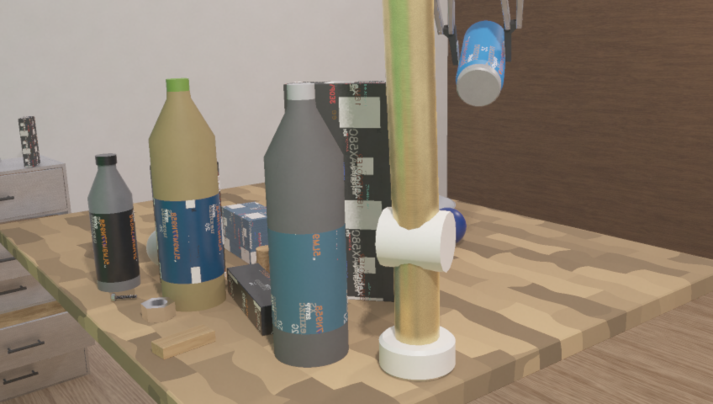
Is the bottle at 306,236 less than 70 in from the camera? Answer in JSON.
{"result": true}
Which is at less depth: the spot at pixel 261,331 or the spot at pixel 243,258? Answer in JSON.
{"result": "spot at pixel 261,331"}
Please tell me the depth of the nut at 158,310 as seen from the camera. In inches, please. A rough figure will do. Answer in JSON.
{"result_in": 36}
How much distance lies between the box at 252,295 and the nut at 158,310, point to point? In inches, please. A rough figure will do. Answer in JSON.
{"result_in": 5}
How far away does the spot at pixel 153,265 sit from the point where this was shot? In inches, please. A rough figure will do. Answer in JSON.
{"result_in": 46}
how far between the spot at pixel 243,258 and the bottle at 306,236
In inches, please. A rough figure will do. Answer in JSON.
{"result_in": 18}
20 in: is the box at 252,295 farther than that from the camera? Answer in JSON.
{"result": true}
